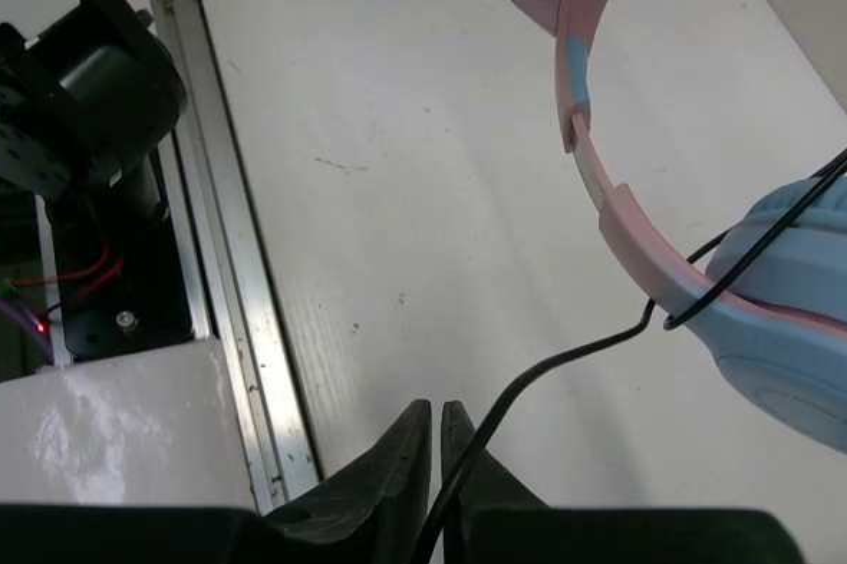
Am I to the right of the blue earcup @ (819, 330), meaning I should slide left?
No.
In this picture, how far from the camera is the blue earcup @ (819, 330) in inches? No need to be exact.
5 inches.
